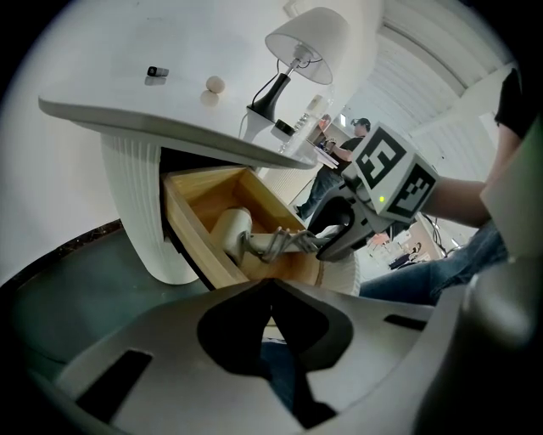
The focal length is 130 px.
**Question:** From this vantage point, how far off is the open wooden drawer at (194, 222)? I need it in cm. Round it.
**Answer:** Around 16 cm.

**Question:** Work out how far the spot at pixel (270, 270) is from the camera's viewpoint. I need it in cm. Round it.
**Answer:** 29 cm.

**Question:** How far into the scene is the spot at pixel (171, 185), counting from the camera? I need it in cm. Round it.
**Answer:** Approximately 16 cm.

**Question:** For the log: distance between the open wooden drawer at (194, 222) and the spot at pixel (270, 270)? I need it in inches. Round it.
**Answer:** They're about 8 in apart.

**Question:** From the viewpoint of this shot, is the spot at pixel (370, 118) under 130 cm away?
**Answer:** Nope.

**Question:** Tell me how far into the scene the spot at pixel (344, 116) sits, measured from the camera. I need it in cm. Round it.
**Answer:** Close to 378 cm.

